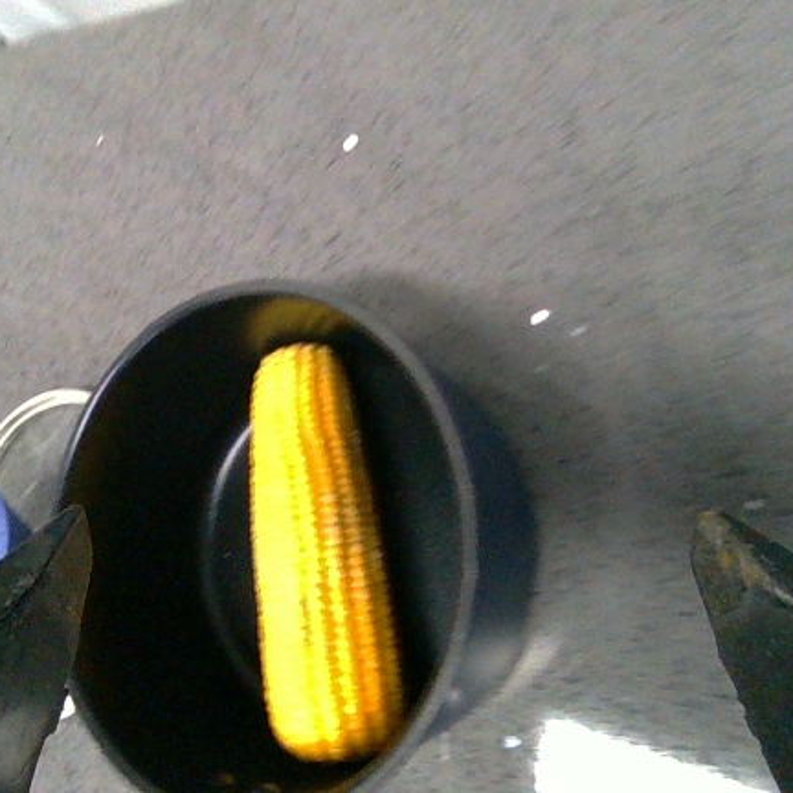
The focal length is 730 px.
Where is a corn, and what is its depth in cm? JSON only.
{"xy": [323, 601], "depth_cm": 25.4}
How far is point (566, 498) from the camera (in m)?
0.26
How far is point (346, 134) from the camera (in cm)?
35.5
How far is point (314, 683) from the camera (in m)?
0.25
